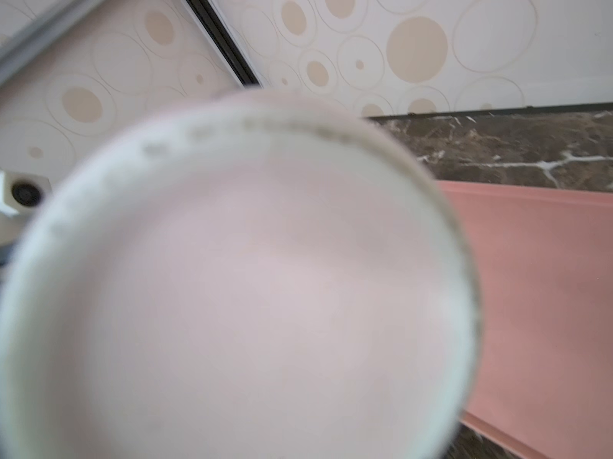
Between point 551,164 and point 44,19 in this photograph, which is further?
point 44,19

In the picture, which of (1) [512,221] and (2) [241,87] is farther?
(2) [241,87]

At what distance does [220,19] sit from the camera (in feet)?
1.975

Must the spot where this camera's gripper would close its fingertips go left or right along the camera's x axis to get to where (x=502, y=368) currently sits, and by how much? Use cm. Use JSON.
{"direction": "right", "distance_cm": 19.7}

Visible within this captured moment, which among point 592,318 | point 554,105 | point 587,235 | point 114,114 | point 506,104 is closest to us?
point 592,318

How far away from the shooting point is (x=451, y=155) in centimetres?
41.8

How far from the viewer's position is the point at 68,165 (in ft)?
1.582

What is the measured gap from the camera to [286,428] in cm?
6.3

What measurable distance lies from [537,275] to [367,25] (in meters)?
0.448

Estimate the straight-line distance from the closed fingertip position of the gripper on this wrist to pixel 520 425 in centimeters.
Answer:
26.4

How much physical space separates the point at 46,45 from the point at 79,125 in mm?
117

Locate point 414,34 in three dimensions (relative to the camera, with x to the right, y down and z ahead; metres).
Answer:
(0.180, -0.306, 0.427)

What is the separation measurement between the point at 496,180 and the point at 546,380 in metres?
0.234

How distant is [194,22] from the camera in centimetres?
59.1

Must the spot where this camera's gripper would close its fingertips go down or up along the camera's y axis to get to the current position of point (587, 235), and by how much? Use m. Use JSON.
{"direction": "up", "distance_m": 0.044}

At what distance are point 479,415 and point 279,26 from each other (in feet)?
2.232

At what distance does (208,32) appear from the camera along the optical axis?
0.608 metres

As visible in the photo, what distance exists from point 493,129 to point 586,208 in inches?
6.75

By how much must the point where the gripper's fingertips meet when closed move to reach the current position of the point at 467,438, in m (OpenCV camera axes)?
(0.154, 0.137, 0.151)

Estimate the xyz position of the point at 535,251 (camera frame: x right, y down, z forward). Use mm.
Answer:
(261, 23, 292)

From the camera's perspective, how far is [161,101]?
57.4 centimetres

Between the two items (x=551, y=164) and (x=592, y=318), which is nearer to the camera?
(x=592, y=318)

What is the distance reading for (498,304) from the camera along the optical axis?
28.4cm

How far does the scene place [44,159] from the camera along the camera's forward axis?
1.497 feet

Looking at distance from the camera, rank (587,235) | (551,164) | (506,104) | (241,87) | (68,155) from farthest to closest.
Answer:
1. (241,87)
2. (68,155)
3. (506,104)
4. (551,164)
5. (587,235)

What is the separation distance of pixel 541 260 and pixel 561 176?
11.9cm

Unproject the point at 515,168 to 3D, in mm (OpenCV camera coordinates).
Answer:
(291, -80, 356)
